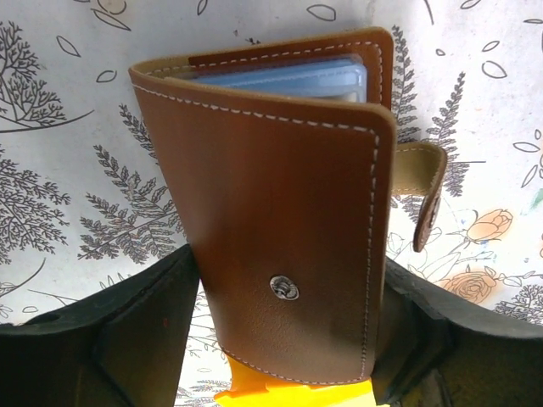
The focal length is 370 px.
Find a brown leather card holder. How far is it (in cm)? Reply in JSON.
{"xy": [286, 167], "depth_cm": 8.1}
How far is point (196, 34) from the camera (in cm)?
10.5
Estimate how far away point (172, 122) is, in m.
0.089
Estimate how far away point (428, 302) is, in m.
0.085
